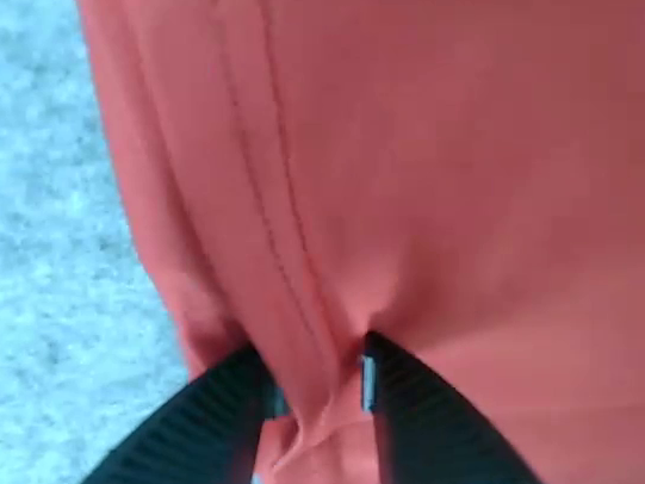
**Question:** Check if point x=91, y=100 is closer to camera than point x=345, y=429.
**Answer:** Yes.

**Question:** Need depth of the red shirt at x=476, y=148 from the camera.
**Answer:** 9.5 cm.

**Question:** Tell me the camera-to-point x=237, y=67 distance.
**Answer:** 8.6 cm.

